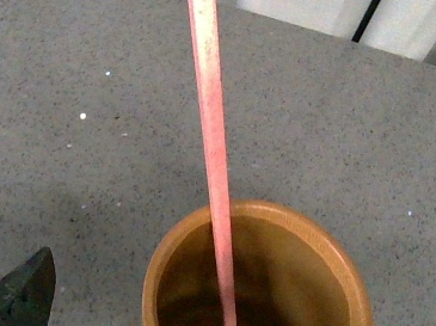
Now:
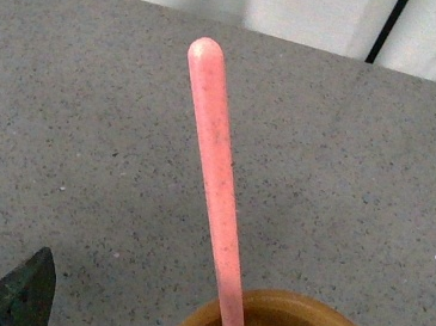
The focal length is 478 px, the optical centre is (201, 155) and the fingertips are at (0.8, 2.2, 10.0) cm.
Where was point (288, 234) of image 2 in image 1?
[274, 190]
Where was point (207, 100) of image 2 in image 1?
[201, 22]
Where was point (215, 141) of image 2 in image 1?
[206, 58]
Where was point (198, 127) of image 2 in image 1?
[194, 47]
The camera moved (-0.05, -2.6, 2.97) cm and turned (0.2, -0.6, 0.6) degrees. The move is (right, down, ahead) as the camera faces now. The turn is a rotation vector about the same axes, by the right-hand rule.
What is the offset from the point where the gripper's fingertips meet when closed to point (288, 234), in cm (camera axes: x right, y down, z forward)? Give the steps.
Match in image 1: (274, 190)
Lens distortion: small
Corrected for the turn = (274, 190) rotated by (-0.2, 0.6, -0.6) degrees = (280, 191)
Shift in y = 191 − 234 = -43 px
Pixels from centre = 191 − 155 = 36 px
Depth = (focal length × move down − pixels from centre × move ahead) / shift = (478 × (-2.6) − 36 × 2.97) / (-43) = (-1242.8 − 106.92) / (-43) = -1349.72 / (-43) = 31.4 cm
Right of the camera = (x − centre x) × depth / focal length = (288 − 201) × 31.4 / 478 = 5.7 cm
Down from the camera = (y − centre y) × depth / focal length = (234 − 155) × 31.4 / 478 = 5.2 cm
From the fingertips = (right, down, depth) − fingertips = (5.7, 5.2, 31.4) − (0.8, 2.2, 10.0) = (4.9, 3.0, 21.4) cm
Between the fingers? no
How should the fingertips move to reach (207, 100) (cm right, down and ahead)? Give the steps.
Match in image 1: (201, 22)
Lens distortion: small
Corrected for the turn = (201, 22) rotated by (-0.2, 0.6, -0.6) degrees = (205, 24)
Shift in y = 24 − 100 = -76 px
Pixels from centre = 24 − 155 = -131 px
Depth = (focal length × move down − pixels from centre × move ahead) / shift = (478 × (-2.6) − (-131) × 2.97) / (-76) = (-1242.8 − (-389.07)) / (-76) = -853.73 / (-76) = 11.2 cm
Right of the camera = (x − centre x) × depth / focal length = (207 − 201) × 11.2 / 478 = 0.1 cm
Down from the camera = (y − centre y) × depth / focal length = (100 − 155) × 11.2 / 478 = -1.3 cm
From the fingertips = (right, down, depth) − fingertips = (0.1, -1.3, 11.2) − (0.8, 2.2, 10.0) = (-0.7, -3.5, 1.2) cm
Between the fingers? no
